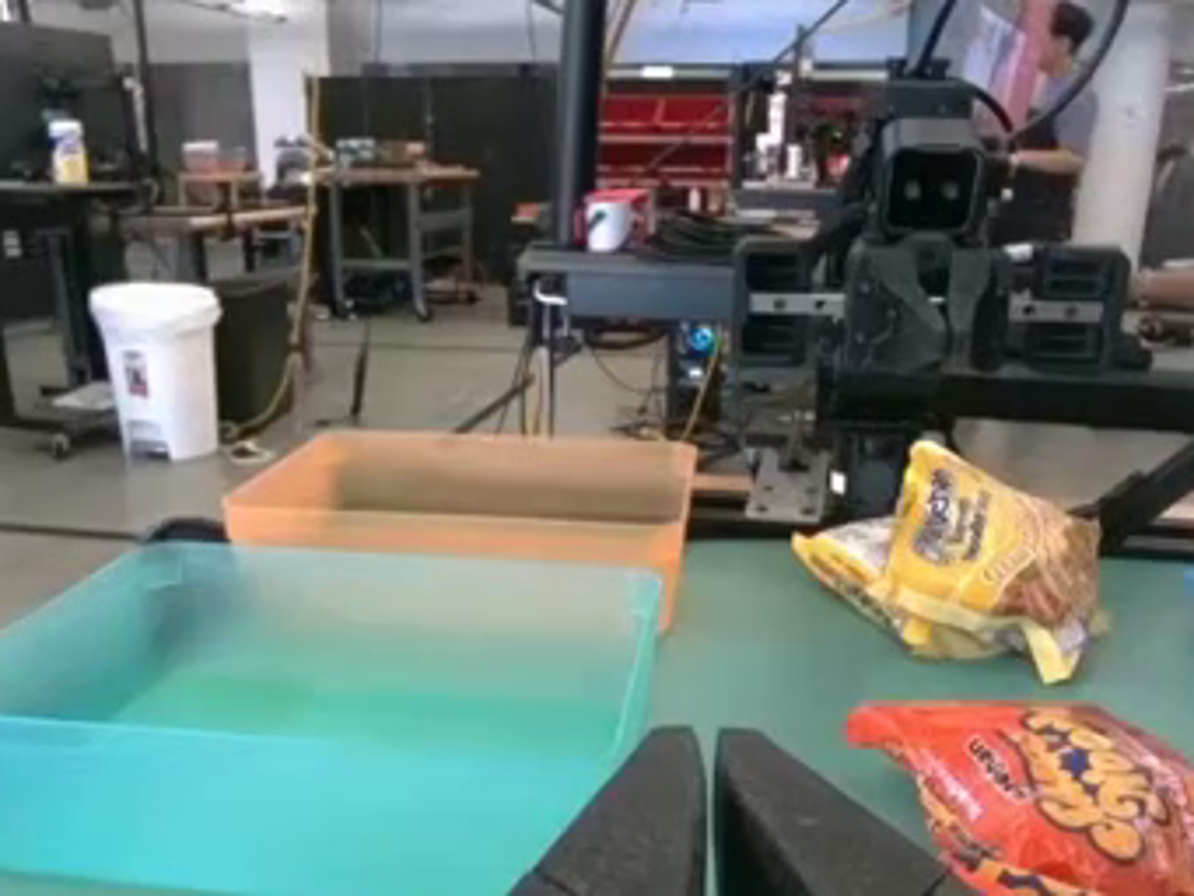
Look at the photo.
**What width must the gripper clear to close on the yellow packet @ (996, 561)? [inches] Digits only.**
4

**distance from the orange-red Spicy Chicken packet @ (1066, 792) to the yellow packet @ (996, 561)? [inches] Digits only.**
8

